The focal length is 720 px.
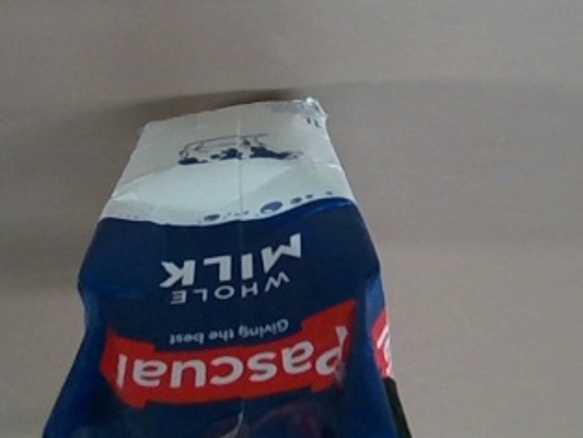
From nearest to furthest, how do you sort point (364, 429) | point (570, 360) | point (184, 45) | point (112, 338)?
point (364, 429), point (112, 338), point (184, 45), point (570, 360)

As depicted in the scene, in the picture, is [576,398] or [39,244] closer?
[39,244]

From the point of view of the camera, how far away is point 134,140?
323 mm

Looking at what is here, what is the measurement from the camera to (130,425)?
0.423ft

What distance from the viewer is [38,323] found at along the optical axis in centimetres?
35.9

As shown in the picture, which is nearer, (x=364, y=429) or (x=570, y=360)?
(x=364, y=429)

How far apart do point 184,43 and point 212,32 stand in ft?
0.04

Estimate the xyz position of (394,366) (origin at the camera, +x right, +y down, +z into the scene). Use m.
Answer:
(0.054, 0.076, 0.386)

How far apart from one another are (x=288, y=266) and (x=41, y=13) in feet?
0.62

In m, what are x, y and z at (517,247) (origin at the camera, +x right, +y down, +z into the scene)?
(0.112, 0.014, 0.361)

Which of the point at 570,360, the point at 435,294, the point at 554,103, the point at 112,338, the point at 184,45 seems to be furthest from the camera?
the point at 570,360

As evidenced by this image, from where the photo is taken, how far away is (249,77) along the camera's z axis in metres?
0.31

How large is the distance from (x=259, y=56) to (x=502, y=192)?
13.4 centimetres

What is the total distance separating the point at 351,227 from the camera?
183 millimetres

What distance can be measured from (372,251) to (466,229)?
0.630ft

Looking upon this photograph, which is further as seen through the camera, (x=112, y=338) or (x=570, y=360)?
(x=570, y=360)

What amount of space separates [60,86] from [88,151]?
0.03m

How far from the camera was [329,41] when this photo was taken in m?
0.31

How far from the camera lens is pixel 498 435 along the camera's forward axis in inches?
16.21

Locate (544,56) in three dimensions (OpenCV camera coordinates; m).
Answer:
(0.114, -0.073, 0.319)

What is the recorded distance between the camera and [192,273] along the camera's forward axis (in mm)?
169

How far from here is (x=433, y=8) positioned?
0.31 m

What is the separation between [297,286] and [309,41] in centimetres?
17.3
